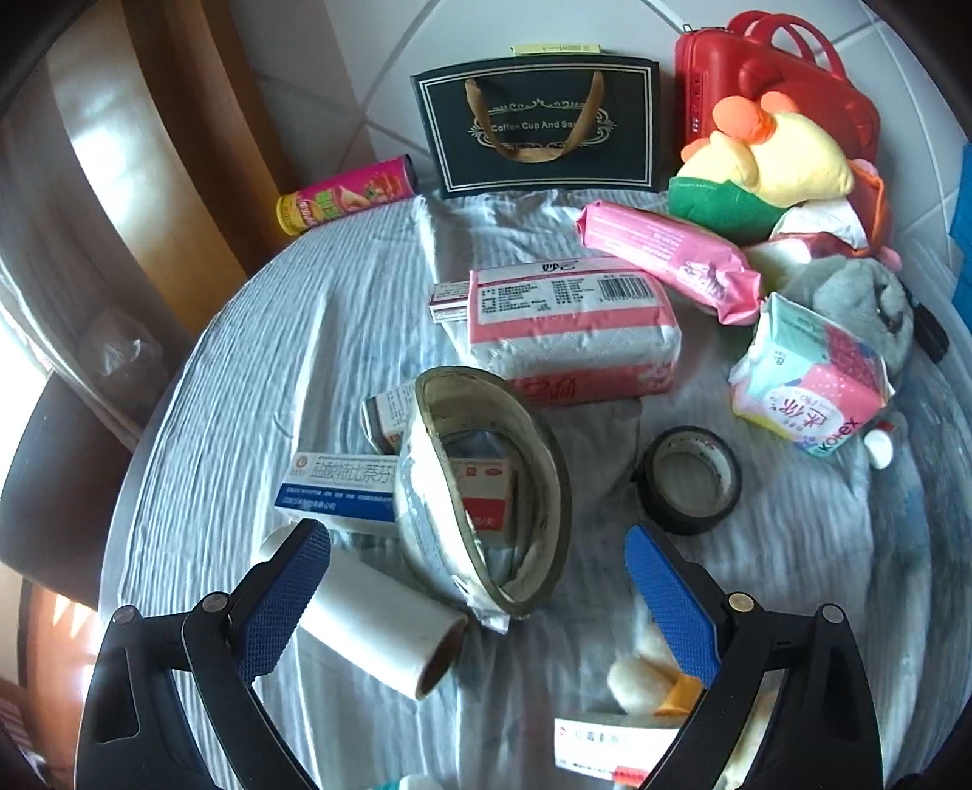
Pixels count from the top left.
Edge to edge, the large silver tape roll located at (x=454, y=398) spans 7.7 centimeters.
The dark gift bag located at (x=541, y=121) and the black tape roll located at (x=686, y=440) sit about 37.1 centimeters from each other.
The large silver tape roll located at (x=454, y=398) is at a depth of 17.8 centimeters.
